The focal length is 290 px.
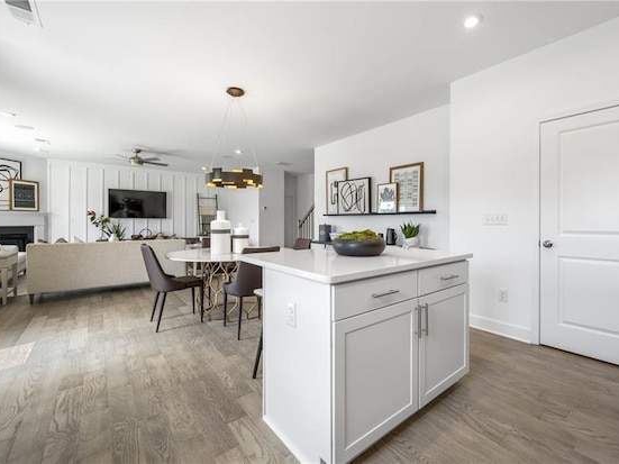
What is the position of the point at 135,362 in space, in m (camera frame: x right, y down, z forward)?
(-1.35, 1.02, 2.37)

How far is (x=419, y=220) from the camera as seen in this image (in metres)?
3.91

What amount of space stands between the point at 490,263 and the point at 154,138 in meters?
5.56

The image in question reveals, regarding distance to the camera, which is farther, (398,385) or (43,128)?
(43,128)

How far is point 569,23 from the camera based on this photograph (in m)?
2.02

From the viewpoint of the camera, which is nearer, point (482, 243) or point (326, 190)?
point (482, 243)

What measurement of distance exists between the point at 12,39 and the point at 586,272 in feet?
16.3

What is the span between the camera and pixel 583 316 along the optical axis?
2139 millimetres

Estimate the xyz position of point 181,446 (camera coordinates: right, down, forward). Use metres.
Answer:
(-0.61, 1.03, 1.44)

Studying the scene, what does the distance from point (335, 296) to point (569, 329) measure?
7.80 feet

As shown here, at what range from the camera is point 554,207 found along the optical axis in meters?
2.27

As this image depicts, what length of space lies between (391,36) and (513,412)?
2.73 m

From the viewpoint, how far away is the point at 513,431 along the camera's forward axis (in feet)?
4.61

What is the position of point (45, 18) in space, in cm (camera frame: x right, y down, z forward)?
(-191, -155, 224)

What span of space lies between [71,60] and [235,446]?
3.45m

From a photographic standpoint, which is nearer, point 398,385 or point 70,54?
point 398,385

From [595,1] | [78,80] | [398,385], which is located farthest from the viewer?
[78,80]

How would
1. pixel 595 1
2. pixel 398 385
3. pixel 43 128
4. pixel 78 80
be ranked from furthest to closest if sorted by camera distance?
pixel 43 128 → pixel 78 80 → pixel 595 1 → pixel 398 385

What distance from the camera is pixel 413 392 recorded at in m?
1.45

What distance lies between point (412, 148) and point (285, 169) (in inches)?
186

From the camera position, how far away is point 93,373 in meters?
2.20

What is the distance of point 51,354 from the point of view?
2546 mm

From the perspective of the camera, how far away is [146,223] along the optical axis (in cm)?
843
